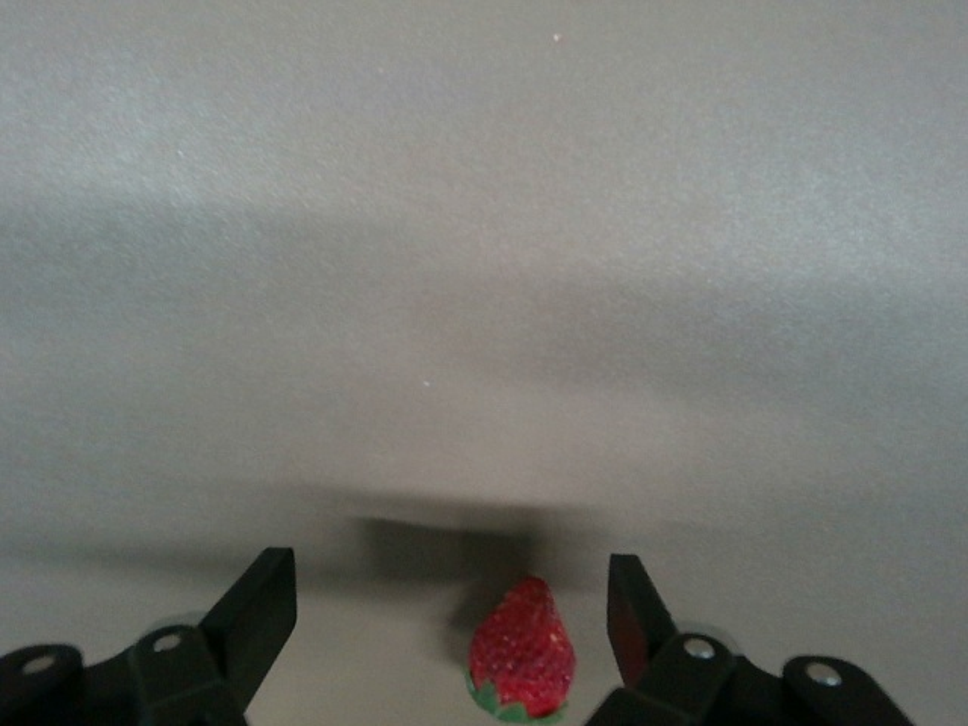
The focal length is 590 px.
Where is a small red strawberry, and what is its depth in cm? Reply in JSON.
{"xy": [522, 654], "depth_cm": 15.4}
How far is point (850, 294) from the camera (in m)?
0.159
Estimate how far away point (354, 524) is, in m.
0.170
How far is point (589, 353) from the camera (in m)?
0.161
